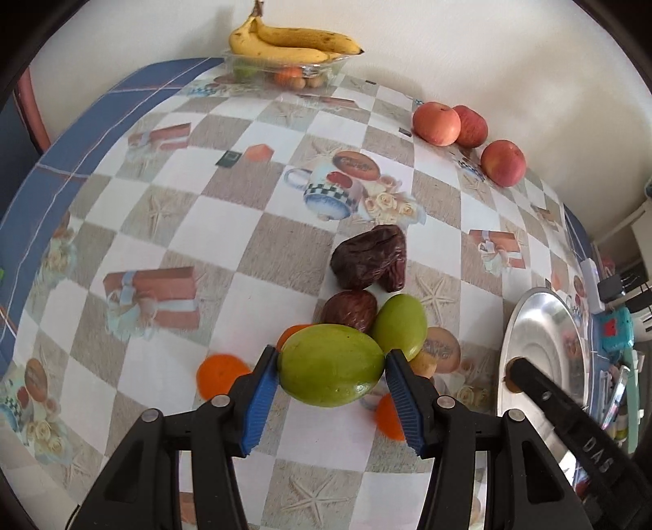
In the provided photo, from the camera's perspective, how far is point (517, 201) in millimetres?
303

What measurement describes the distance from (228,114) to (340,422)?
0.338 metres

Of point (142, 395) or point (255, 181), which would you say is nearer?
point (142, 395)

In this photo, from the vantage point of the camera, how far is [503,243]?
0.250m

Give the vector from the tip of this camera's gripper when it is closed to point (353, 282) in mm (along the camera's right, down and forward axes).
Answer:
(16, -37, 36)

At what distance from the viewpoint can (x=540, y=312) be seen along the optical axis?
222 millimetres

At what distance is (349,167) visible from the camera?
0.772 feet

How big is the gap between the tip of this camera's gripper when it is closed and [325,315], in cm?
3.2

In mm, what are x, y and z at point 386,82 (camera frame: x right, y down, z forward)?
(104, -373, 336)

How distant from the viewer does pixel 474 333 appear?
20.3 centimetres

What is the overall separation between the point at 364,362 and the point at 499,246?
24.9 centimetres

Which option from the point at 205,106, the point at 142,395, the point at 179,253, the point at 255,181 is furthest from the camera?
the point at 205,106

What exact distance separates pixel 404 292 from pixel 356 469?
0.144 metres

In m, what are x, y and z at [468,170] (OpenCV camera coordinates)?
(0.197, -0.165, 0.290)

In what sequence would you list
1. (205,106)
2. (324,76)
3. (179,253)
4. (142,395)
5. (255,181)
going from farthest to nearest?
1. (324,76)
2. (205,106)
3. (255,181)
4. (179,253)
5. (142,395)

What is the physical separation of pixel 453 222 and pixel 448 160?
4.53 inches

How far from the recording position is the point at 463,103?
32.6cm

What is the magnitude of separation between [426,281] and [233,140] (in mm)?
241

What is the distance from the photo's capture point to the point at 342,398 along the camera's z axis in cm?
9.9

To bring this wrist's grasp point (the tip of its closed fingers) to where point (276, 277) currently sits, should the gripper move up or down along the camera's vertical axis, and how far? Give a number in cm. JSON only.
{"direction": "up", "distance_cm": 4.1}

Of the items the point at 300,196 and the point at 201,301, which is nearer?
the point at 201,301

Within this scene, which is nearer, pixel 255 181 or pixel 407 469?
pixel 407 469

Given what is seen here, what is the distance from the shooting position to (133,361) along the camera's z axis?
13.5 centimetres

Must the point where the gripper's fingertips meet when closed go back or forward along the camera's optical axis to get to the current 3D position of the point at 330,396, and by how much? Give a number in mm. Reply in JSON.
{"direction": "back", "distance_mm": 33}

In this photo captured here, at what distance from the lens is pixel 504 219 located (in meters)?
0.264

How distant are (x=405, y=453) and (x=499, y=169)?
14.79 inches

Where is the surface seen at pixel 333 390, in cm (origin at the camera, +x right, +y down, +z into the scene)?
(0.1, 4.3, 9.7)
